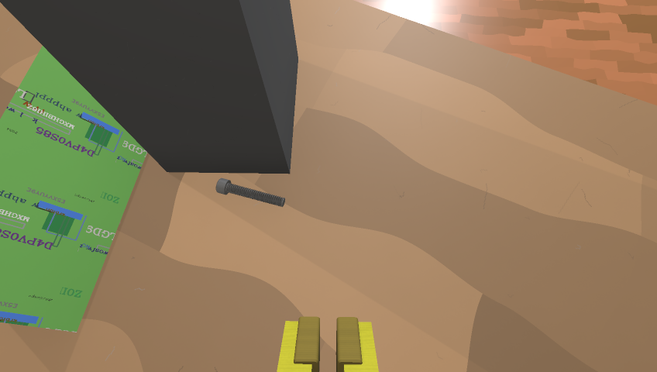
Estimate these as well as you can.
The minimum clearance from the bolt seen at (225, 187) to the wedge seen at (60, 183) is 54 millimetres.
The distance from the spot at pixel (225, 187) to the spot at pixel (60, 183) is 87 millimetres.
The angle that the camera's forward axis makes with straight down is 23°.
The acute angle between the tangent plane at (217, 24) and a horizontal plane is 90°.
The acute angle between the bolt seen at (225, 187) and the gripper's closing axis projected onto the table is 16°.
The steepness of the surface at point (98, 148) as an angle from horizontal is 53°.
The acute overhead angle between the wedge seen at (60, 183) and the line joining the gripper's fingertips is 81°.
